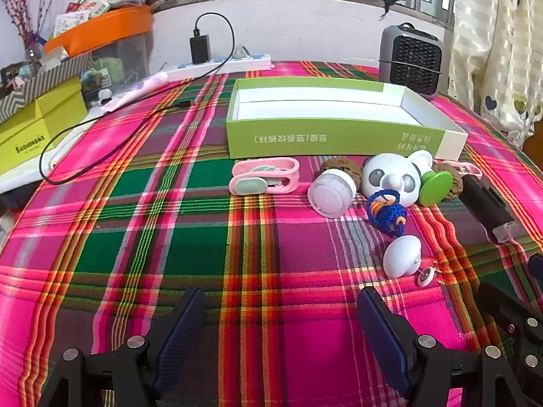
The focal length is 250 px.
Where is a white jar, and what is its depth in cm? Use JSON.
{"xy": [332, 194], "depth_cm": 14.5}
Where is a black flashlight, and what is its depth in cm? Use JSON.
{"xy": [488, 206], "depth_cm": 14.7}
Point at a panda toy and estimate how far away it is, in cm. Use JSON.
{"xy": [393, 180], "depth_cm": 15.5}
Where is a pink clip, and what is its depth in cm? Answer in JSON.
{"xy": [265, 180], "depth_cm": 17.0}
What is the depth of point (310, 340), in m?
0.106
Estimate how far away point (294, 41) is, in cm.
55.3
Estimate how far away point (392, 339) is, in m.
0.073
